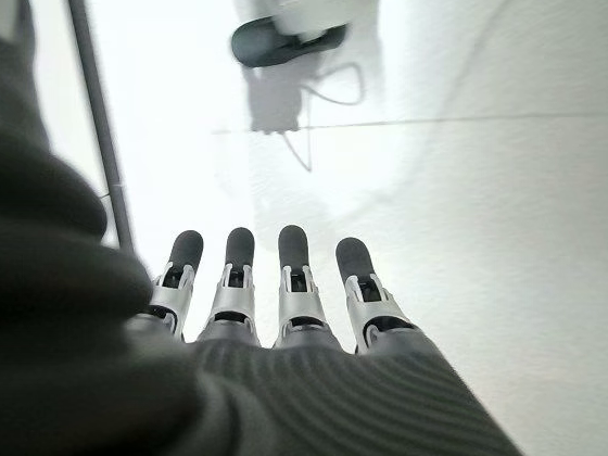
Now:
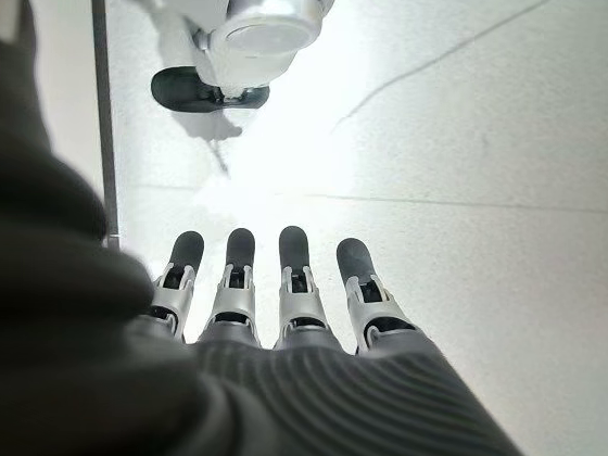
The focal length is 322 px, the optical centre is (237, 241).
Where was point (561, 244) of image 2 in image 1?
[565, 165]
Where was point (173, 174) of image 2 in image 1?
[137, 126]
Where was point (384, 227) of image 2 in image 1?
[350, 161]
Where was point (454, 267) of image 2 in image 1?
[433, 200]
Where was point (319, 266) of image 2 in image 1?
[286, 208]
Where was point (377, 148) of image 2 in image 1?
[334, 75]
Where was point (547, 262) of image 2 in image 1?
[548, 187]
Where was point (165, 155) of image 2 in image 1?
[128, 108]
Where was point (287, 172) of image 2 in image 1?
[243, 112]
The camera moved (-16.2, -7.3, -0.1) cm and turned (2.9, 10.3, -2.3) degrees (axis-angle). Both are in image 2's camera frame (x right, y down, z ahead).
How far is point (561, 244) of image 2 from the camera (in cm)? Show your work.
Same point in image 1: (565, 165)
Lens distortion: small
With the camera's turn undone = (565, 165) rotated by (-2.9, -10.3, 2.3) degrees = (464, 202)
Parallax in x = 464 - 561 = -97 px
Pixels from centre = 464 - 237 = 227 px
Depth = (focal length × move right - pixels from centre × move ahead) / parallax = (322 × (-16.2) - 227 × (-0.1)) / (-97) = (-5216.4 - (-22.7)) / (-97) = -5193.7 / (-97) = 53.5 cm
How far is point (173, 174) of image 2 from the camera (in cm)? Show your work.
Same point in image 1: (137, 126)
Lens distortion: small
With the camera's turn undone = (137, 126) rotated by (-2.9, -10.3, 2.3) degrees = (76, 131)
Parallax in x = 76 - 173 = -97 px
Pixels from centre = 76 - 237 = -161 px
Depth = (focal length × move right - pixels from centre × move ahead) / parallax = (322 × (-16.2) - (-161) × (-0.1)) / (-97) = (-5216.4 - 16.1) / (-97) = -5232.5 / (-97) = 53.9 cm
